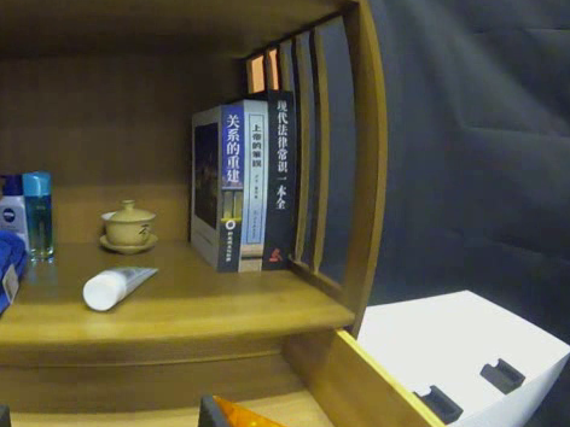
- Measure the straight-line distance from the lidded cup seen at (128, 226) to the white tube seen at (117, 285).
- 20.8 cm
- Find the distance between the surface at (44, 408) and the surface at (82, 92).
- 54.7 cm
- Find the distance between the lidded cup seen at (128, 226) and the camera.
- 54.4 cm
